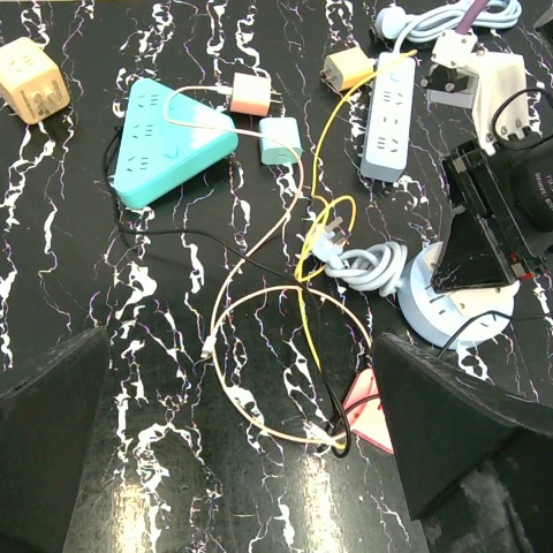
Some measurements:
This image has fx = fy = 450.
The real width of the plug at column 346, row 68 is roughly 2.0 in.
As far as I can tell, the plug at column 346, row 68 is 20.5 in from the camera.
